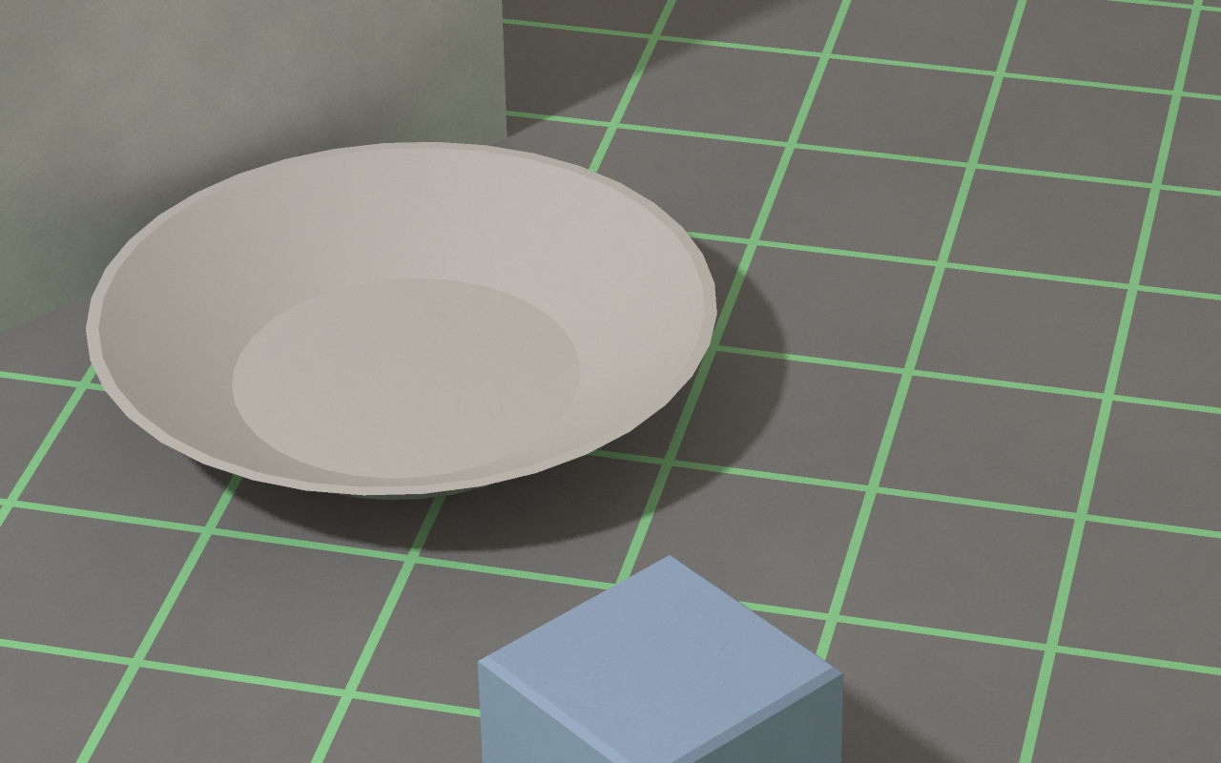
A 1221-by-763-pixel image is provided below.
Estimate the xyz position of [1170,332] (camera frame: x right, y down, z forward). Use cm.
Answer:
(13.8, -1.2, 89.4)

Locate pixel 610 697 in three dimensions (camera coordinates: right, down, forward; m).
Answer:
(0.000, 0.061, 0.705)

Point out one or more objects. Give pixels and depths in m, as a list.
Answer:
- plate (401, 319): 0.897 m

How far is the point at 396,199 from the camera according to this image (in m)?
0.920

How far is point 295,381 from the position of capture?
2.874ft

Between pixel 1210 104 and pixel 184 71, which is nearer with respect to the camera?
pixel 184 71

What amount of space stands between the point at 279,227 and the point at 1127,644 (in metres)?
0.247

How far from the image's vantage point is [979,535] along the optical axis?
2.719ft

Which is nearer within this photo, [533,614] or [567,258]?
[533,614]

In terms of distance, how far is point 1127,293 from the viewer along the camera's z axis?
0.909m

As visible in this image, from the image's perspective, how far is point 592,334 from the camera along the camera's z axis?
0.886 m

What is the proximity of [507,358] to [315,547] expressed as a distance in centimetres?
8.1

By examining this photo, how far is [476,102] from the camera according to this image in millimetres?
961

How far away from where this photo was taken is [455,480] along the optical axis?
833 millimetres

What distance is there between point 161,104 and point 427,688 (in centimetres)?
18.9

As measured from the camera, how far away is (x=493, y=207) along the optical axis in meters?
0.917

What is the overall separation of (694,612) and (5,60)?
24.5cm

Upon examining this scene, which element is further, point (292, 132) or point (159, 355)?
point (292, 132)
